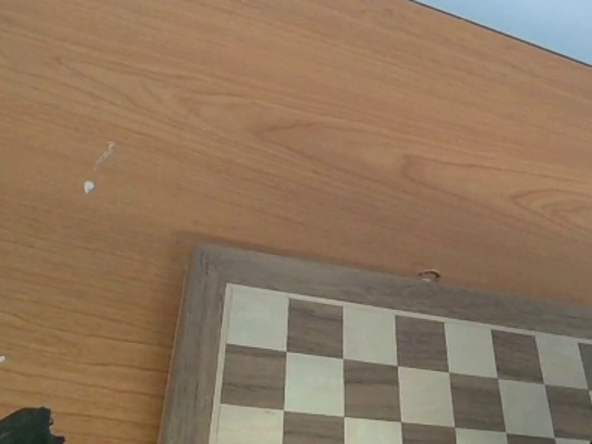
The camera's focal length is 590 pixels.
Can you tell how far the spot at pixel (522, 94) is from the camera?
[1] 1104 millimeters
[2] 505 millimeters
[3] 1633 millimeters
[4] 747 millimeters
[2]
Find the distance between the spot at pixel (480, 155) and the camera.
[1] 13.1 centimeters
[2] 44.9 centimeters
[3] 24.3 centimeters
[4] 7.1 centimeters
[2]
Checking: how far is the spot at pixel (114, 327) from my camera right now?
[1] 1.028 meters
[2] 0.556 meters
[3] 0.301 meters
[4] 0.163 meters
[3]
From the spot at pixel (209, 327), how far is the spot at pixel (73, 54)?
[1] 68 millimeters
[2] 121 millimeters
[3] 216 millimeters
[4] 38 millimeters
[3]
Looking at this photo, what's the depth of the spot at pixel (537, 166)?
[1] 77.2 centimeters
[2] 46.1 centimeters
[2]
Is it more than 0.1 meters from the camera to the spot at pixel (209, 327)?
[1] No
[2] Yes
[2]
